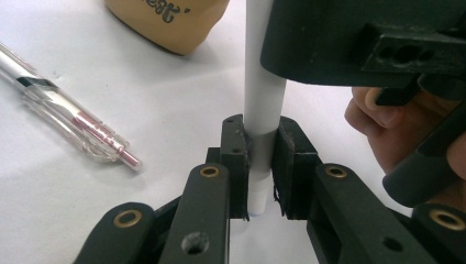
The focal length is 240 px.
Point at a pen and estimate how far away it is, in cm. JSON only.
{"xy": [89, 134], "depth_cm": 11.5}
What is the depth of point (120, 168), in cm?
12.1
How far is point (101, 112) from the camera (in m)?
0.131
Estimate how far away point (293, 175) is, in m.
0.078
